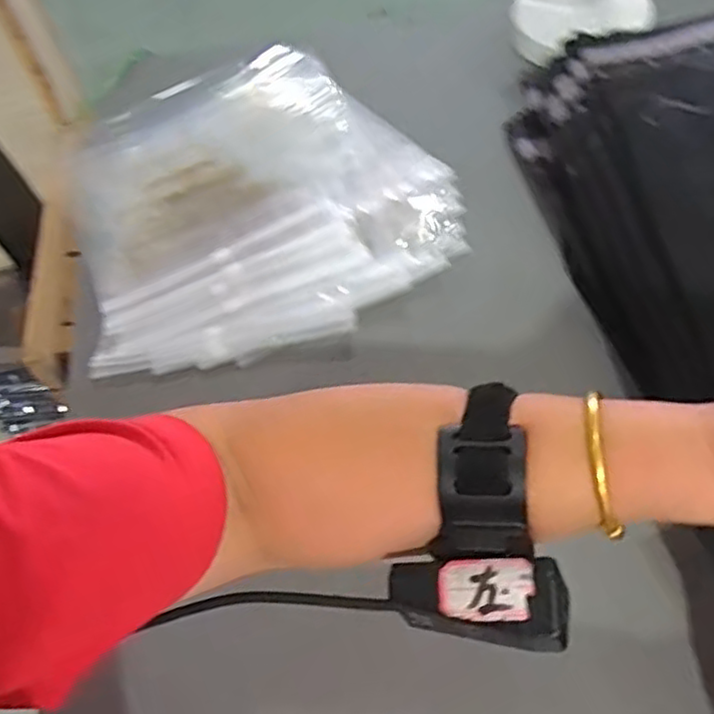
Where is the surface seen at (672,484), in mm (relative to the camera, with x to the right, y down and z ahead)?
(119, 48, 266)

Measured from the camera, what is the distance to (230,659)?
1.306 feet

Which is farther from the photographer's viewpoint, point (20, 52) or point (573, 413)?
point (20, 52)

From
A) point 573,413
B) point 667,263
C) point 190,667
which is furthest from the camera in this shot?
point 667,263

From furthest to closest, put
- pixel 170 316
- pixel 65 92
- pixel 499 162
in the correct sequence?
pixel 65 92 > pixel 499 162 > pixel 170 316

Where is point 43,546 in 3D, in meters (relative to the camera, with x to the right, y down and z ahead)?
(-0.104, 0.063, 0.233)

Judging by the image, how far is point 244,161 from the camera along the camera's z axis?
61.4 centimetres

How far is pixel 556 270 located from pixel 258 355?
0.746ft

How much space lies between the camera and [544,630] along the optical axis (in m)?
0.269

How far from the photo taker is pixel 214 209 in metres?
0.590

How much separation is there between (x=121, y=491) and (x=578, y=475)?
0.582 ft

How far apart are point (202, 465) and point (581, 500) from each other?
0.510ft

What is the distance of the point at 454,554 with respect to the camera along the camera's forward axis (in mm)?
295

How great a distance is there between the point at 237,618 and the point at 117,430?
16.4cm

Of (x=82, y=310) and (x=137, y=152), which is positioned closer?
(x=82, y=310)

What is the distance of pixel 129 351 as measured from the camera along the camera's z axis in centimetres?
51.8

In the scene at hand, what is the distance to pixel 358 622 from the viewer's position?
1.314 ft

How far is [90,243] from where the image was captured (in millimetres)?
590

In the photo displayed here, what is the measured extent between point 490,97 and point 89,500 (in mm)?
993

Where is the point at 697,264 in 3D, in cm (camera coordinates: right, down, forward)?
(21.3, -5.8, 44.1)

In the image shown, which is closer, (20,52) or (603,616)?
(603,616)

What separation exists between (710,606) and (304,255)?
1.158 feet

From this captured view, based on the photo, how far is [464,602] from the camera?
280 millimetres
